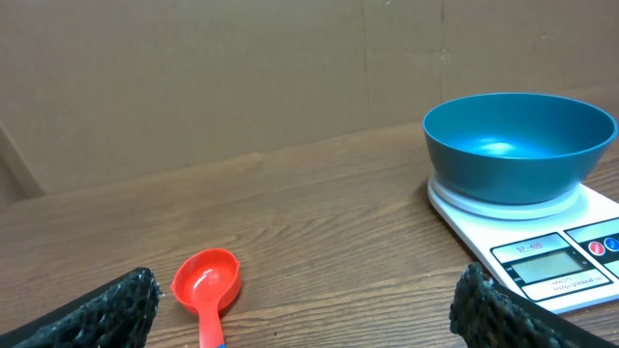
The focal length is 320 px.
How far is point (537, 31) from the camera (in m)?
0.58
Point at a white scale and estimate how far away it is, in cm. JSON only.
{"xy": [572, 253], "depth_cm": 26.7}
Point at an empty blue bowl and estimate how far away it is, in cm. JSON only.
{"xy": [520, 145], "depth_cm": 37.7}
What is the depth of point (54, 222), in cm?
50.2
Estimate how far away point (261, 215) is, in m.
0.43
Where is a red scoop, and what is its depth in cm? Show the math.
Pixel: (207, 284)
Edge pixels: (171, 286), (231, 303)
Span in pixels = √((231 − 171)² + (303 − 286)²) = 62 px
Real span ≈ 6.0 cm
Distance from the camera = focal length × real span ÷ span in pixels = 320 × 6.0 ÷ 62 = 31.0 cm
